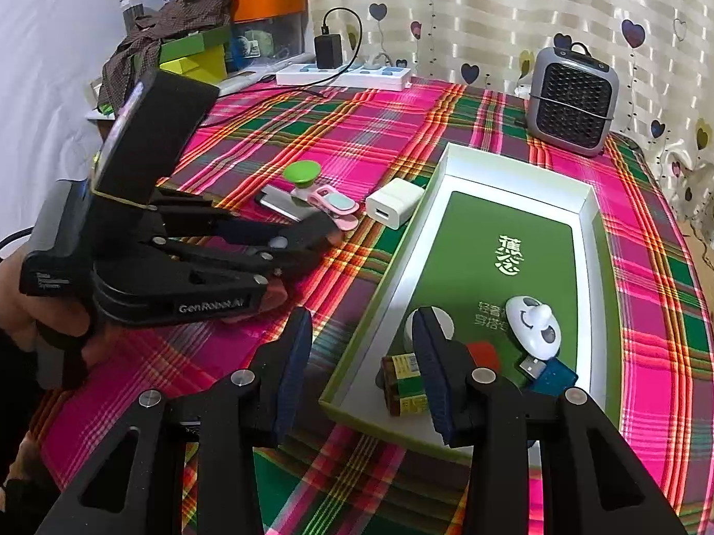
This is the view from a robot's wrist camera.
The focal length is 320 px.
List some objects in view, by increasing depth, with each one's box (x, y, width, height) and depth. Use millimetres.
- white smiling face figurine: [506, 296, 55, 64]; 154 mm
- green white box: [320, 144, 302, 319]; 154 mm
- white charger adapter: [365, 178, 59, 51]; 240 mm
- gray portable heater: [526, 43, 93, 113]; 297 mm
- white power strip: [275, 64, 137, 27]; 485 mm
- black power adapter: [314, 25, 29, 44]; 504 mm

